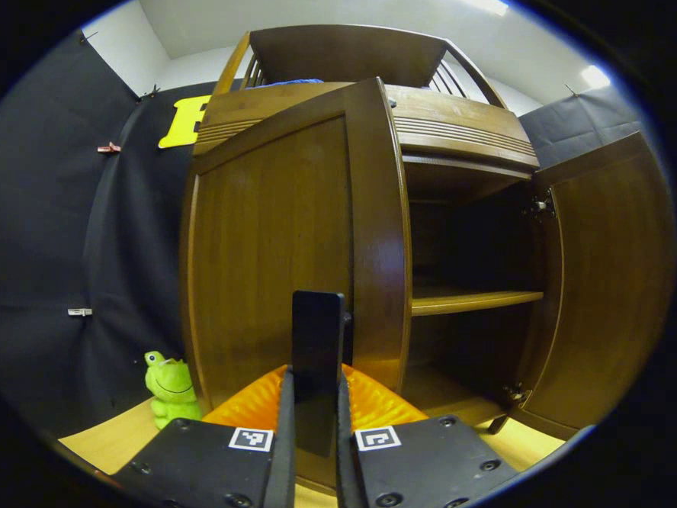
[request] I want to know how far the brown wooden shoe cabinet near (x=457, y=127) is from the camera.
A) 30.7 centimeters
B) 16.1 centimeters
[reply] A
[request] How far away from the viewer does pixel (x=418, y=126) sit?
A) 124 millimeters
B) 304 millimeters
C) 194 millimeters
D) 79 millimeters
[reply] B
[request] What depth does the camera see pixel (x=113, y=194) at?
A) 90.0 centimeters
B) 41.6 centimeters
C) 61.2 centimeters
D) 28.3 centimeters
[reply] C
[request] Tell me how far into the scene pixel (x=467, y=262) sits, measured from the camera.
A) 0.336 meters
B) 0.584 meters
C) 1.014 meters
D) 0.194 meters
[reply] B
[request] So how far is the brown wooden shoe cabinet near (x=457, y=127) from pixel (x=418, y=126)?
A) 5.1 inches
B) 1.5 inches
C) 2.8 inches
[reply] C
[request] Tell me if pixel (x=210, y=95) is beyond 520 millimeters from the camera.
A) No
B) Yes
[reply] B
